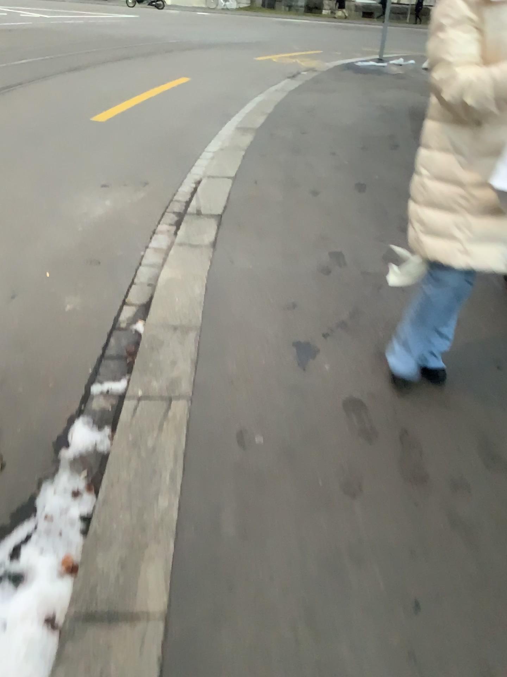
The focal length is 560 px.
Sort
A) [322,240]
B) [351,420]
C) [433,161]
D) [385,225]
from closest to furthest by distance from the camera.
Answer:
1. [433,161]
2. [351,420]
3. [322,240]
4. [385,225]

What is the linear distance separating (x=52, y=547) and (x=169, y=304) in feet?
4.20

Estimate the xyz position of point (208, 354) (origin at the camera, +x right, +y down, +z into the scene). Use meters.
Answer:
(-0.18, 0.09, 2.26)

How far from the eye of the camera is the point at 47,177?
14.0ft

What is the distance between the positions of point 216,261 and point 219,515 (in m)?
1.72

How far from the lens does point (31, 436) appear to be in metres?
1.97

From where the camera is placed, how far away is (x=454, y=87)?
4.88 feet

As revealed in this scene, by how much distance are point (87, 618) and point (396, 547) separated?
817mm

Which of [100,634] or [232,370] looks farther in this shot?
[232,370]

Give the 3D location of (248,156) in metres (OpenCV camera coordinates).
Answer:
(-0.04, -1.55, 4.95)

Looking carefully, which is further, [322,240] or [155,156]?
[155,156]

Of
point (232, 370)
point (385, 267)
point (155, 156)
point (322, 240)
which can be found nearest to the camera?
point (232, 370)

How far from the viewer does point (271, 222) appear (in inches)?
141

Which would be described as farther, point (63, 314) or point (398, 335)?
point (63, 314)

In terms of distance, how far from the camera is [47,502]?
171 cm

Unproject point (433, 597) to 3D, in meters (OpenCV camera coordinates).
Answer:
(0.46, 0.67, 1.40)

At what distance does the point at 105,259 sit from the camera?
124 inches

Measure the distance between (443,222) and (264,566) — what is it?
1102mm

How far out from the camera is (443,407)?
204cm

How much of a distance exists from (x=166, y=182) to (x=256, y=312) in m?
2.18

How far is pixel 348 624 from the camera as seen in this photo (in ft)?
4.40

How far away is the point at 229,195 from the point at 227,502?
112 inches

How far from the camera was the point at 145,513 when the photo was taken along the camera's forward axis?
1.60 meters
